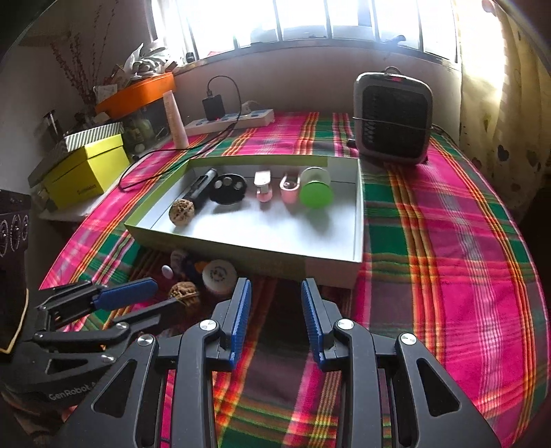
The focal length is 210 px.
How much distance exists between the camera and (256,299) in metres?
0.16

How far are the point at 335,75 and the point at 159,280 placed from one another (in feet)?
2.02

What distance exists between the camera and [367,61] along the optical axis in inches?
15.59

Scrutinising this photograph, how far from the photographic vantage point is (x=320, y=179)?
21.9 cm

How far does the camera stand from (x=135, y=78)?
1.215 feet

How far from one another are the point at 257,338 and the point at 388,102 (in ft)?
1.00

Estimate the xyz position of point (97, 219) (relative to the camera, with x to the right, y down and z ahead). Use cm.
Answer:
(-33.0, -2.2, 29.7)

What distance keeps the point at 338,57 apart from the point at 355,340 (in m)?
0.64

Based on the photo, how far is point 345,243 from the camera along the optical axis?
182 millimetres

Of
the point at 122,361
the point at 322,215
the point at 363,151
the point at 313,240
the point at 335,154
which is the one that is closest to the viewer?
the point at 122,361

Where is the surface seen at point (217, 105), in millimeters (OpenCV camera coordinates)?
(-146, -328, 471)

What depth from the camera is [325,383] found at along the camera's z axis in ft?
0.35

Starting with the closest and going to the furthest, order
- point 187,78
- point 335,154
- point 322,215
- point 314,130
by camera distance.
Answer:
point 322,215 → point 335,154 → point 314,130 → point 187,78

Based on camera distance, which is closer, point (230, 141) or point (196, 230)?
point (196, 230)

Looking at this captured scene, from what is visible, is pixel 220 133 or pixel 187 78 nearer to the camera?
pixel 220 133

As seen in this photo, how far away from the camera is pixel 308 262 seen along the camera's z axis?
14.1 cm

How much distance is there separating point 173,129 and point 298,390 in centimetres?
50.6

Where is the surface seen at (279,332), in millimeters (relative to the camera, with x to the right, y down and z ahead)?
(4, 72, 138)

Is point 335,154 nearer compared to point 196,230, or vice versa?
point 196,230

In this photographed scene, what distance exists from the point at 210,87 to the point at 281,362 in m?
0.72

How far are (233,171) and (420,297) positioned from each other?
0.26m

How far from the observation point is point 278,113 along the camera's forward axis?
532 millimetres

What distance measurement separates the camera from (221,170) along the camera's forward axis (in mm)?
286
